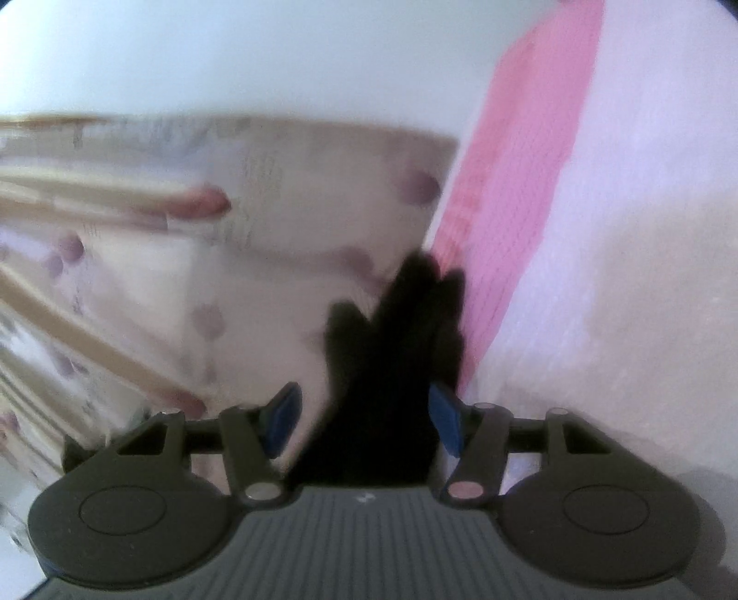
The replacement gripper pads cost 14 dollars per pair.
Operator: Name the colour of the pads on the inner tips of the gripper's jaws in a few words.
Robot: Dark blue
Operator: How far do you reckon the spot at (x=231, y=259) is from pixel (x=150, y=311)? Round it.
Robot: 0.24 m.
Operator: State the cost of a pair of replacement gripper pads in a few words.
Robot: 14 dollars
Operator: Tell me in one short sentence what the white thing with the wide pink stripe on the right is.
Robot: It is a piece of fabric.
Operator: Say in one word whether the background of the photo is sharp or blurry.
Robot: Blurry
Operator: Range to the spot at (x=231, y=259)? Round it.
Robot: 0.59 m.
